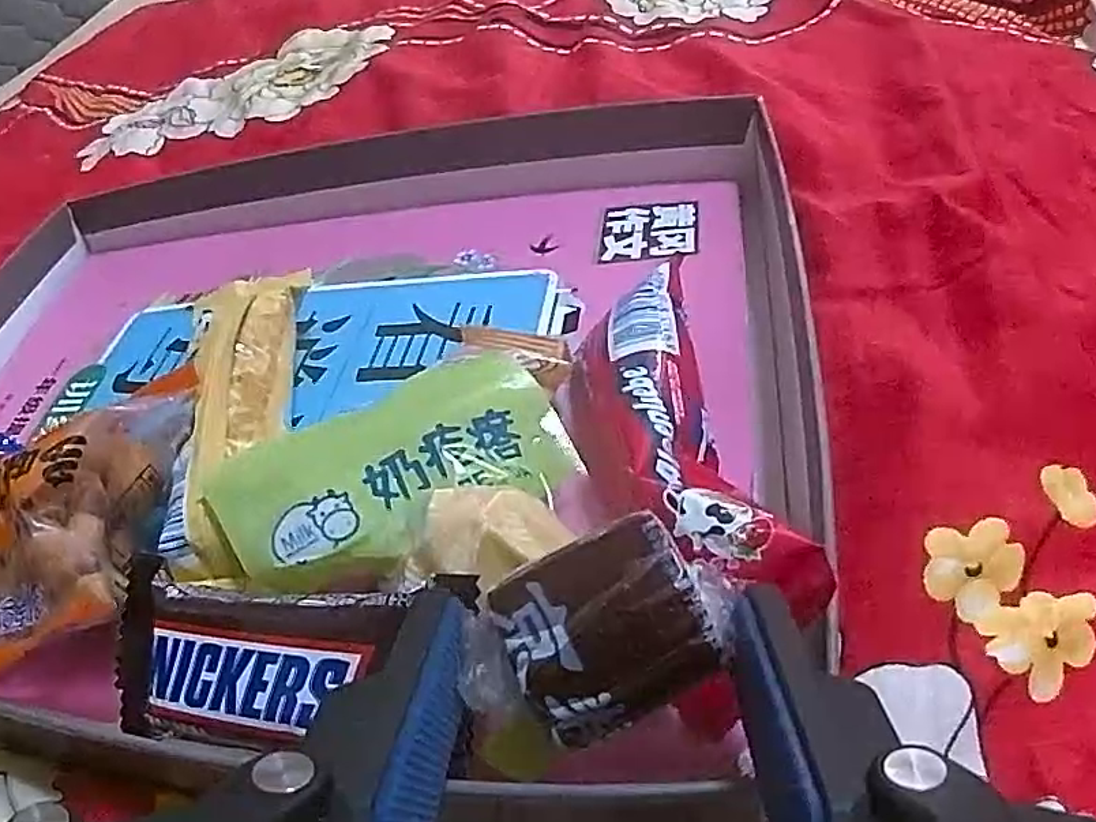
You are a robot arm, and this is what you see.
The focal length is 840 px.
If the small brown wrapped candy @ (610, 629) and the green milk candy pack were both pushed leftward across the camera's view, which of the small brown wrapped candy @ (610, 629) or the green milk candy pack would be in the lead?
[A] the green milk candy pack
[B] the small brown wrapped candy
[A] the green milk candy pack
Reading this photo left to right like a line of text, which comes first, the red wrapper or the green milk candy pack?
[A] the red wrapper
[B] the green milk candy pack
[B] the green milk candy pack
Which of the small brown wrapped candy @ (610, 629) or the green milk candy pack survives longer if the picture is cropped upward from its bottom?
[A] the green milk candy pack
[B] the small brown wrapped candy
[A] the green milk candy pack
If a torch held at the camera lights two identical objects, which ends up lit more strongly, the small brown wrapped candy @ (610, 629) or the green milk candy pack?
[A] the small brown wrapped candy
[B] the green milk candy pack
[A] the small brown wrapped candy
If both were the same real size, which would look bigger in the photo: the small brown wrapped candy @ (610, 629) or the red wrapper?
[A] the small brown wrapped candy
[B] the red wrapper
[A] the small brown wrapped candy
